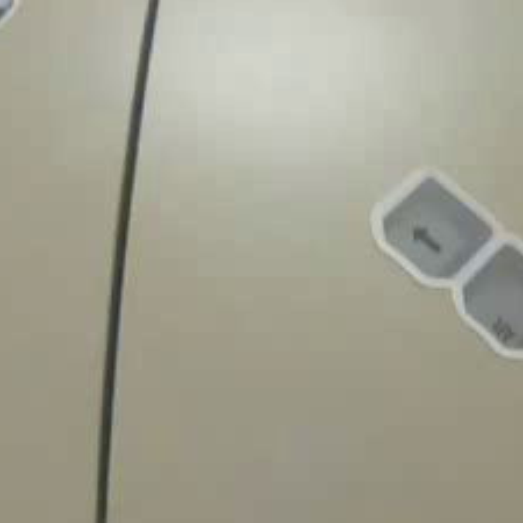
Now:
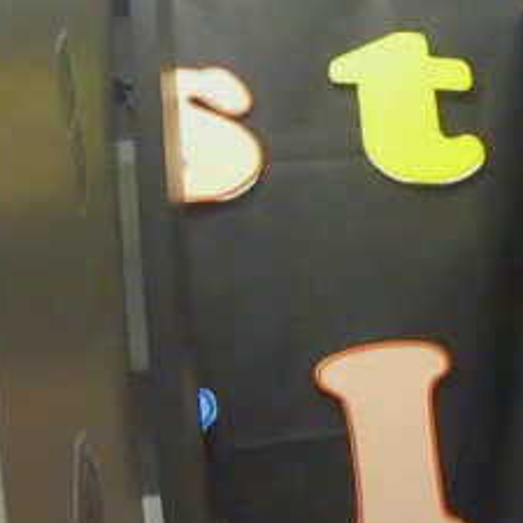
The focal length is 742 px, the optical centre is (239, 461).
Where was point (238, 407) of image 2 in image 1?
hidden
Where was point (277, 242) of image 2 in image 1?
hidden
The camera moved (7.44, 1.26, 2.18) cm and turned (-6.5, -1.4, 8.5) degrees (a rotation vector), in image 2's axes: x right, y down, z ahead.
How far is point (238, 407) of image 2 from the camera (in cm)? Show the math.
Match in image 1: hidden, so can't triangulate
Depth ≈ 82.9 cm
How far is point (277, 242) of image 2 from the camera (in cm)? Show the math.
Match in image 1: hidden, so can't triangulate
Depth ≈ 84.6 cm
